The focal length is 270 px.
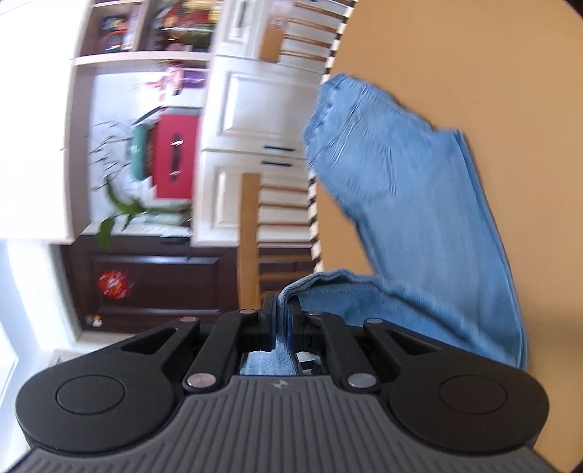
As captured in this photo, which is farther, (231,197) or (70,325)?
(70,325)

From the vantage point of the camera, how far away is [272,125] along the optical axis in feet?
3.624

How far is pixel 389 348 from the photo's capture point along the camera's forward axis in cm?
7.0

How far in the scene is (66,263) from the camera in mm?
1442

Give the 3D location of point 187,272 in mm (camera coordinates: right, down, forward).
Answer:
(-687, 212, 1783)

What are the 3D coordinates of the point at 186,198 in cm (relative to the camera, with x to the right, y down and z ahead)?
(-45.5, -19.4, 115.7)

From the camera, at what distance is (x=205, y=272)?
1.826 meters

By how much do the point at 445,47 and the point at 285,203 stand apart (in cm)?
103.2

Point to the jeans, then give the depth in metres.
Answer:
(419,189), 0.297 metres

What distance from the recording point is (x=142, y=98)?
42.13 inches

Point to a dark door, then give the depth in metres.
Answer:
(146, 284), 1.723 metres

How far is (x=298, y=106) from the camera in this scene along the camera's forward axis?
1.097 meters

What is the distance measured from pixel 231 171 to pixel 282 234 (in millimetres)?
382

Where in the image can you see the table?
(510, 73)

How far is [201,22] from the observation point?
0.858 m

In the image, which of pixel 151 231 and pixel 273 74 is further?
pixel 151 231

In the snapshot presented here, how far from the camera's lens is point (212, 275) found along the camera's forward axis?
72.91 inches

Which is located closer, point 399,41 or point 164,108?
point 399,41

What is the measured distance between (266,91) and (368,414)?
3.936 ft

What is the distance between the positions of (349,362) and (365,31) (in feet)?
1.769
